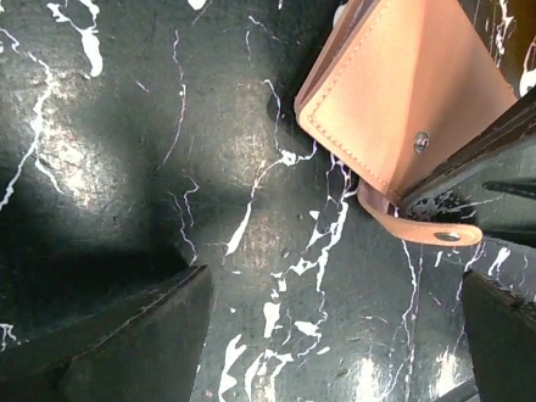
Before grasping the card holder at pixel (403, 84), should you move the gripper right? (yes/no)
yes
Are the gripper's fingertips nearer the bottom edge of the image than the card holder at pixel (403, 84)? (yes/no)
yes
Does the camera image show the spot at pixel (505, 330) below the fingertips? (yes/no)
yes
